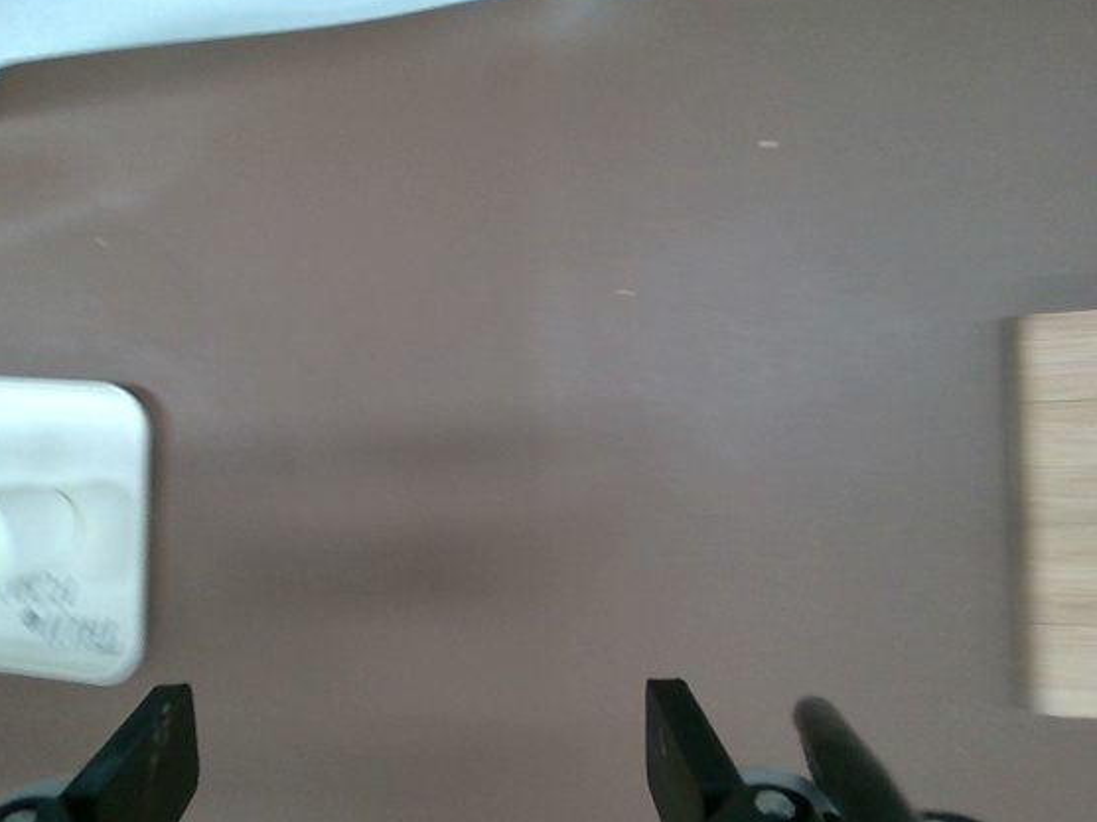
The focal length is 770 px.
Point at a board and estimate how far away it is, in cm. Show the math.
Position in the image: (1056, 509)
Edges: (1057, 314), (1057, 714)
Apparent span = 714 − 314 = 400 px
True span ≈ 23.6 cm
Distance from the camera = focal length × true span / apparent span = 770 × 23.6 / 400 = 45.4 cm
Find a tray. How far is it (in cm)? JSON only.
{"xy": [72, 631], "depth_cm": 57.1}
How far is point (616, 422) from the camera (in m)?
0.500
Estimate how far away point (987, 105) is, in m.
0.458
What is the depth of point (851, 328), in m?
0.474
